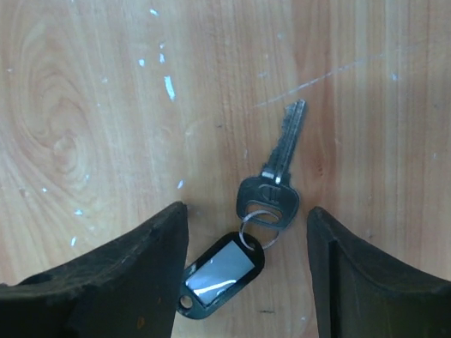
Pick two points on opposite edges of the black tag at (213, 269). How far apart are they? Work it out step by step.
Physical size ≈ 2.2 cm
Edge pixels: (201, 256), (234, 294)
Size in the image = sqrt((234 - 201)^2 + (294 - 256)^2) = 50 px
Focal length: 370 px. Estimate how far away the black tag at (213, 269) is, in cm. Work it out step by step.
Depth = focal length * physical size / size in the image = 370 * 2.2 / 50 = 16.3 cm
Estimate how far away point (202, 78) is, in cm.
13.7
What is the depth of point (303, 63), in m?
0.135
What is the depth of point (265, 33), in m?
0.132
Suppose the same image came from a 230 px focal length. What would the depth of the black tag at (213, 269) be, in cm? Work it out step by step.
Depth = focal length * physical size / size in the image = 230 * 2.2 / 50 = 10.1 cm
